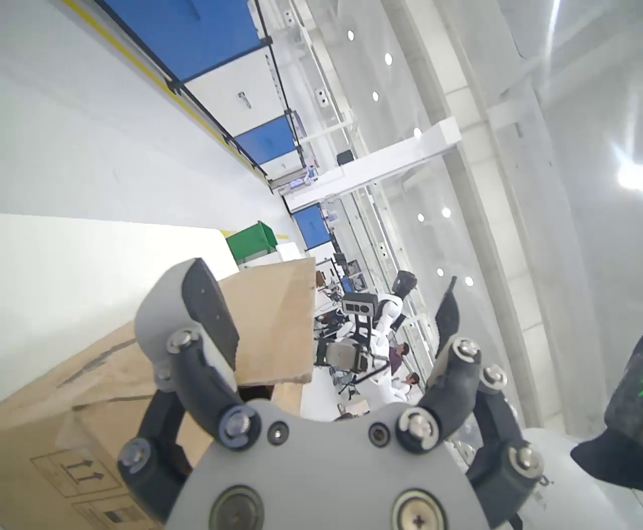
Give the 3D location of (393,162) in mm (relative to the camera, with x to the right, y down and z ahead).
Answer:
(1418, -2234, 5200)

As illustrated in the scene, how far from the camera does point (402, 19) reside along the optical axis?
4.185 metres

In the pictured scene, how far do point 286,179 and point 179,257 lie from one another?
17.531 ft

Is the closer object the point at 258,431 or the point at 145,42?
the point at 258,431

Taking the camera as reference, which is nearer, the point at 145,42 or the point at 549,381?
the point at 145,42

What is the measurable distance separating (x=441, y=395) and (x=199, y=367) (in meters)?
0.072

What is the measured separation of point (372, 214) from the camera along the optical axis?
22.318 ft

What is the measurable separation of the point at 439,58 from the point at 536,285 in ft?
15.987

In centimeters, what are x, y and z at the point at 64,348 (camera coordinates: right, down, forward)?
(-27.7, 8.7, 23.3)

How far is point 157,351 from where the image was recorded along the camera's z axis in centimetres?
8.1

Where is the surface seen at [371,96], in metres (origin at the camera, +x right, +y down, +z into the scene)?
(1.053, -4.102, 5.728)

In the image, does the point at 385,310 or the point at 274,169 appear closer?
the point at 385,310

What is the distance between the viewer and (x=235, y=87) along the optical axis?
2569 mm

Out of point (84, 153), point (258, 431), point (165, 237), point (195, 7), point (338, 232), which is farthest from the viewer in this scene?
point (338, 232)

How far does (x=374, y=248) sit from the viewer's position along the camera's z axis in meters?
6.837

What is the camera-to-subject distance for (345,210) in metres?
6.868

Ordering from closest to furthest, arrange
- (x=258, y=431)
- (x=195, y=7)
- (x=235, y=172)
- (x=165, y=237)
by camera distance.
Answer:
(x=258, y=431)
(x=165, y=237)
(x=195, y=7)
(x=235, y=172)

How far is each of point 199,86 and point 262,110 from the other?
877 millimetres

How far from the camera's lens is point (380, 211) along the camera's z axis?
22.068ft

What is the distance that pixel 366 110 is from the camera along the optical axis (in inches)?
227.94

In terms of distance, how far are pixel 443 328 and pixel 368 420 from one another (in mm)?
58

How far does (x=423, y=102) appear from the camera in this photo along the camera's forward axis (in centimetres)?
476.0

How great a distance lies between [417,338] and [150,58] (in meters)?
7.432
